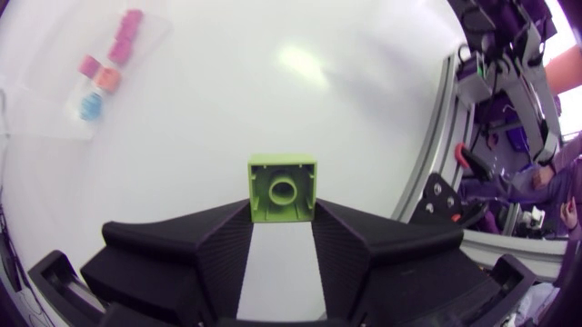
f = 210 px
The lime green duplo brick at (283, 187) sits 4.2 inches from the camera.
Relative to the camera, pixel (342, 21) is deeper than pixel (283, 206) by 6.8 inches.
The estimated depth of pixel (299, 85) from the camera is 10.0 inches.
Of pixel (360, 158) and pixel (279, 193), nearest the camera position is pixel (279, 193).
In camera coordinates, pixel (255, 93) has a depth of 9.7 inches.
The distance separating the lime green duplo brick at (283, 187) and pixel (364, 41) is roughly 11.3 inches.
